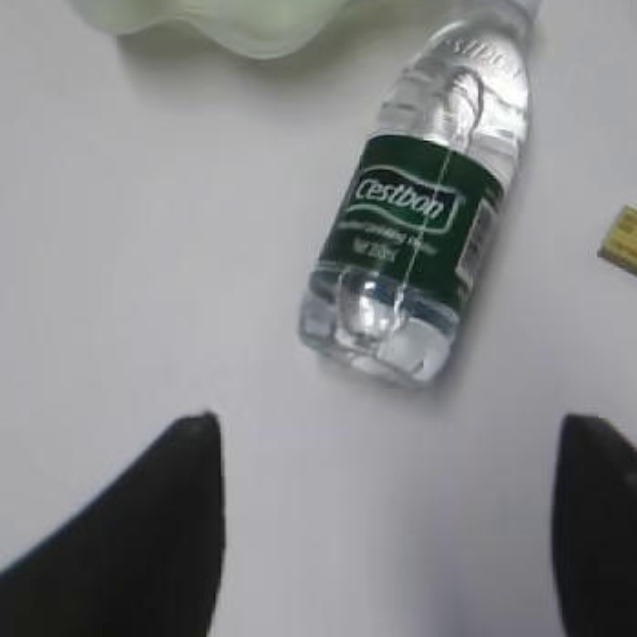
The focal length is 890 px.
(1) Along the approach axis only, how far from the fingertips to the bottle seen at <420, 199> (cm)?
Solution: 20.8 centimeters.
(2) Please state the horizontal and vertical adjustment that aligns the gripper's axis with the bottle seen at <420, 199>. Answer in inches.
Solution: Right 0.6 inches and down 1.1 inches.
